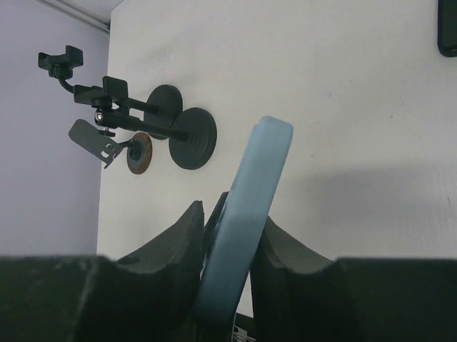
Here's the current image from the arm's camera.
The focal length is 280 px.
Does the stands at column 171, row 121 need to move down or up in the image so that it reaches the phone?
down

Would the stands at column 171, row 121 be described as being to the right of the gripper? True or false?
false

Would the gripper fingertips overshoot the stands at column 171, row 121 given a forward move of 670 mm? True or false?
true

When the stands at column 171, row 121 is moved to the phone, does it go right or left in the photo?
right

Moving the stands at column 171, row 121 so it sits at the phone: farther from the camera, or closer to the camera?
closer

